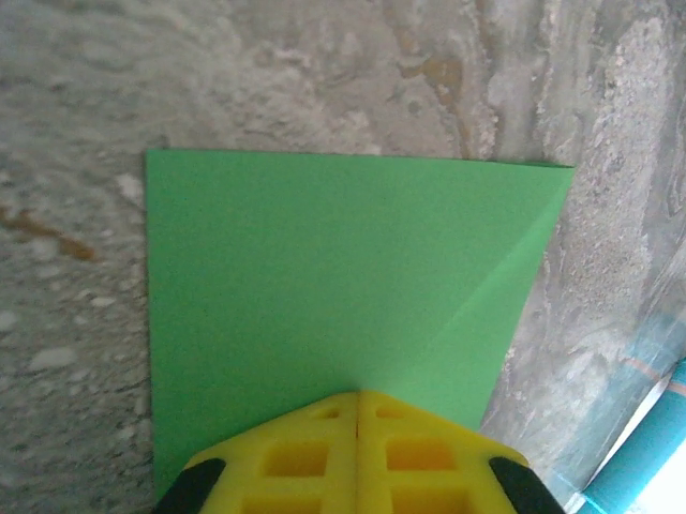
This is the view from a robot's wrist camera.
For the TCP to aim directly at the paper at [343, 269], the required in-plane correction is 0.00 meters left and 0.04 meters up.
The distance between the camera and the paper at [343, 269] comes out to 0.07 meters.
